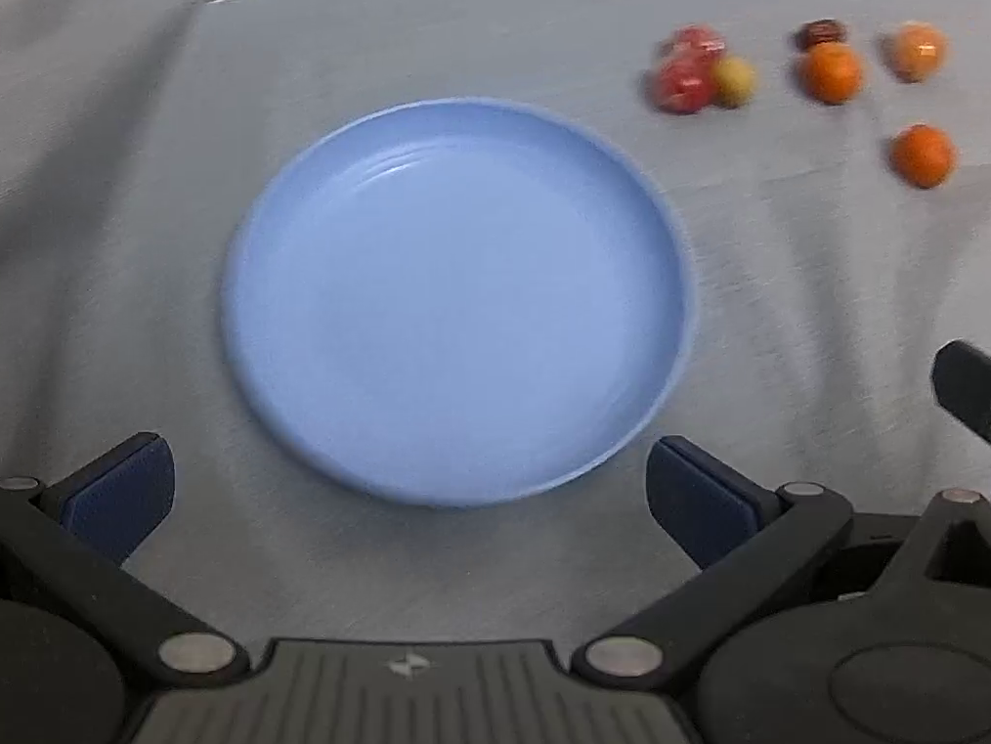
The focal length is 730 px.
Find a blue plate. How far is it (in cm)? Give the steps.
Pixel: (459, 294)
Edge pixels: (238, 375), (677, 229)
Span in pixels = sqrt((677 - 238)^2 + (375 - 229)^2) = 463 px
True span: about 19.8 cm
Distance from the camera = focal length * true span / span in pixels = 730 * 19.8 / 463 = 31.2 cm
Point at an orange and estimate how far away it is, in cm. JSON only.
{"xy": [921, 153], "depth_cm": 32.8}
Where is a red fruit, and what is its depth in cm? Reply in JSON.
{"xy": [681, 87], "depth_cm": 37.2}
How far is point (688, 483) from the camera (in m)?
0.118
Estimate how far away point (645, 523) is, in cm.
26.3
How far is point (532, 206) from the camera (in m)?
0.340
